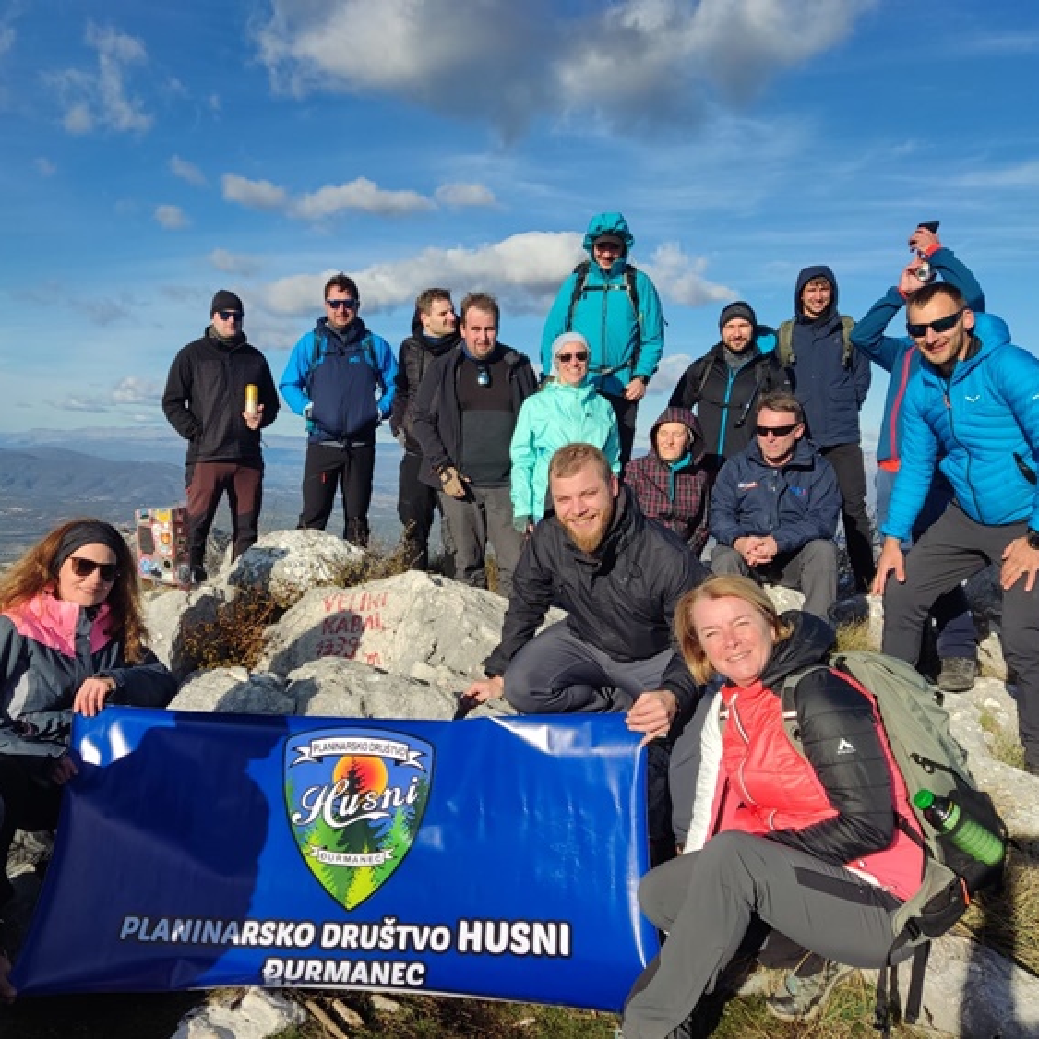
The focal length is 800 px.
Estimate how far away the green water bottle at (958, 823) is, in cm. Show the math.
Edges: (914, 793), (1002, 862)
Real span ≈ 43.8 cm
Span in pixels = sqrt((1002 - 914)^2 + (862 - 793)^2) = 112 px
Depth = focal length * real span / span in pixels = 800 * 43.8 / 112 = 312.9 cm
